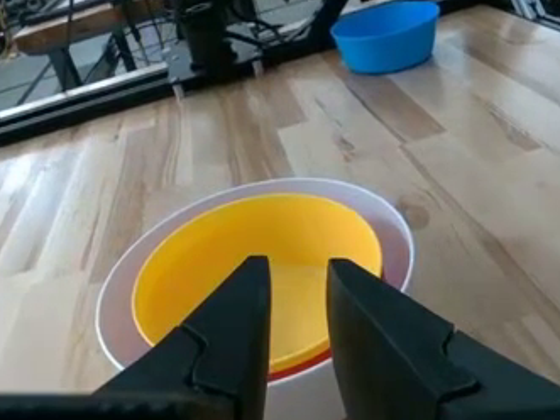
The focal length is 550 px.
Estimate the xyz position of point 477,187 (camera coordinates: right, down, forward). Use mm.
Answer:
(133, -16, 378)

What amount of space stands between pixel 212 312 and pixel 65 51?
44.21 inches

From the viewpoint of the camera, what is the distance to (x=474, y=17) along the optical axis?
67.9 cm

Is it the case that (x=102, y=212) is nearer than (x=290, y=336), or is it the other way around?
(x=290, y=336)

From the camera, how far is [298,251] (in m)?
0.313

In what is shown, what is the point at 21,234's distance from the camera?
48.1cm

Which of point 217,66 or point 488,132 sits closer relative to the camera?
point 488,132

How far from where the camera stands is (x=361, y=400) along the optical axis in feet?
0.281

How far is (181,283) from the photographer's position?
0.297m

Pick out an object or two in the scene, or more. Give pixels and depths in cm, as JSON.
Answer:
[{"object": "yellow bowl", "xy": [301, 253], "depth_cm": 31.2}, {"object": "white bowl", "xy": [301, 407], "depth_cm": 22.8}]

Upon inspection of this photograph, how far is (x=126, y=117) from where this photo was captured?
2.227 feet

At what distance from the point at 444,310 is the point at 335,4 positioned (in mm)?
510

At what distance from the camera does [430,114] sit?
1.594ft

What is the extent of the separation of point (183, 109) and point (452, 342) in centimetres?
61.8

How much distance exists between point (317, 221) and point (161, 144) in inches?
12.94

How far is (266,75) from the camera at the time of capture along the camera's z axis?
68.7cm

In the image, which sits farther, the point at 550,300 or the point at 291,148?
the point at 291,148

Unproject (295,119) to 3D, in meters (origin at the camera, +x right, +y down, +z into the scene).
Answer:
(0.014, -0.090, 0.546)
